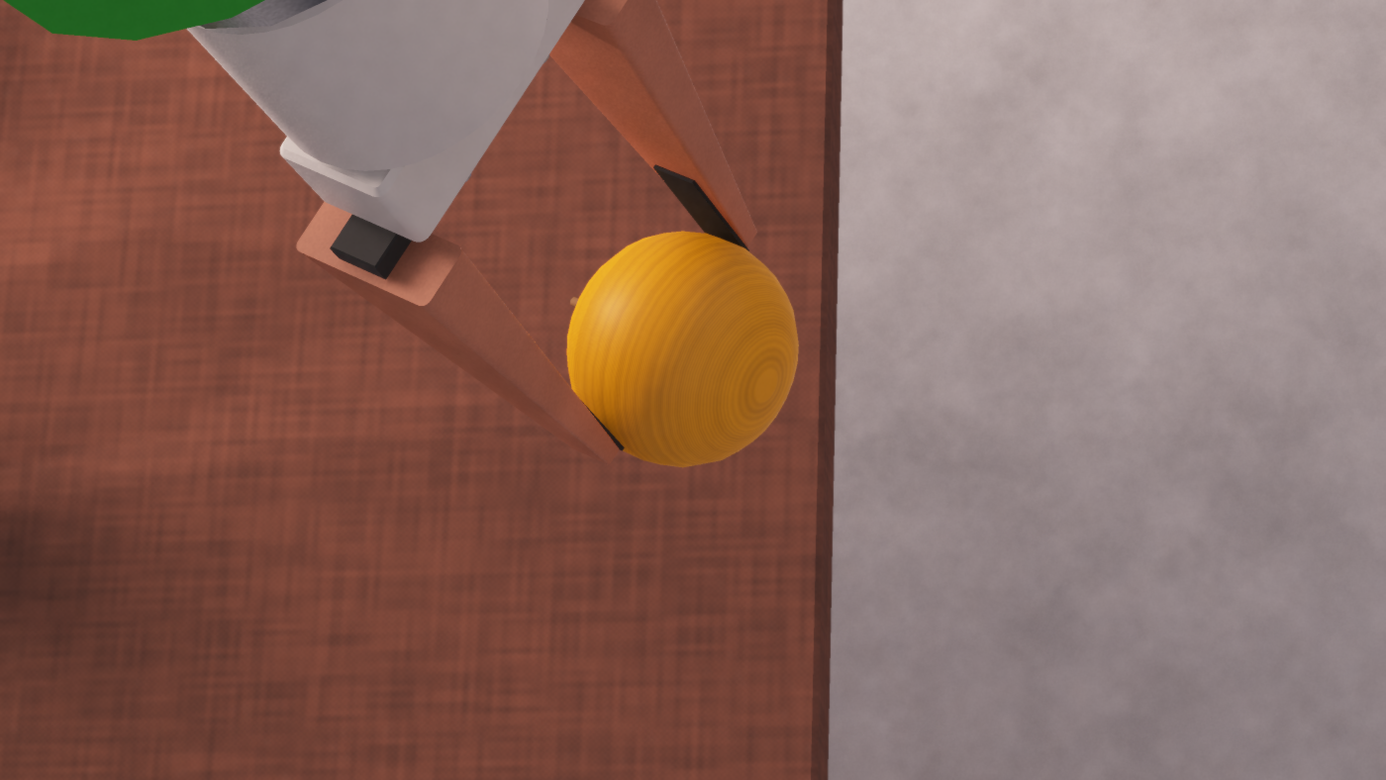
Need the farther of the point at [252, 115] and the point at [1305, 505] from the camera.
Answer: The point at [1305, 505].
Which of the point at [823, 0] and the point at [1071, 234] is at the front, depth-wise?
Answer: The point at [823, 0].
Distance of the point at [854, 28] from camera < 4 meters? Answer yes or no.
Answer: Yes.
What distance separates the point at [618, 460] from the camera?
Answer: 1.31 meters.
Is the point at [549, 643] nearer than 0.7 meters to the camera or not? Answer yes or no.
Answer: No.
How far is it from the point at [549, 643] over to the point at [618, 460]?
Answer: 0.07 meters.
